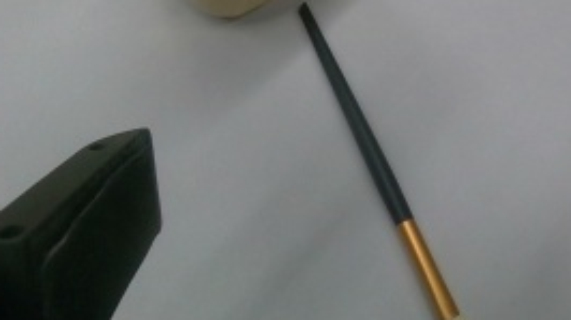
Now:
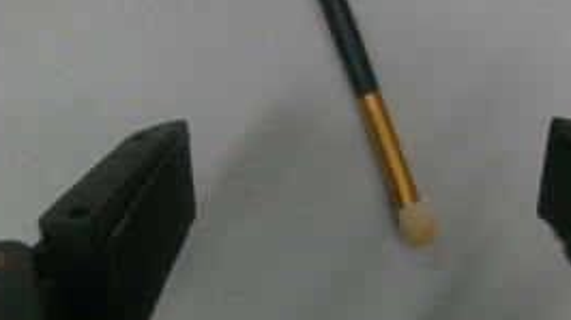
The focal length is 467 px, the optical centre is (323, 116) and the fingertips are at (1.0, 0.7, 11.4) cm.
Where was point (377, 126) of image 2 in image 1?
[414, 247]
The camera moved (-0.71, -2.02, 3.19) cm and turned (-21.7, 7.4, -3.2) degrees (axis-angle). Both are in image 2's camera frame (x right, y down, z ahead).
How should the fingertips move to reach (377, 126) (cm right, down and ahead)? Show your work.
In image 1: (414, 247)
Lens distortion: small
Without the rotation = (414, 247) rotated by (21.7, -7.4, 3.2) degrees = (348, 69)
Disparity in y = 69 - 126 = -57 px
Pixels from centre = 69 - 116 = -47 px
Depth = (focal length * move down - pixels from centre * move ahead) / disparity = (467 * (-2.02) - (-47) * 3.19) / (-57) = (-943.34 - (-149.93)) / (-57) = -793.41 / (-57) = 13.9 cm
Right of the camera = (x - centre x) * depth / focal length = (377 - 323) * 13.9 / 467 = 1.6 cm
Down from the camera = (y - centre y) * depth / focal length = (126 - 116) * 13.9 / 467 = 0.3 cm
Offset = (right, down, depth) - fingertips = (1.6, 0.3, 13.9) - (1.0, 0.7, 11.4) = (0.6, -0.4, 2.5) cm
Would the fingertips close on that exact spot? no
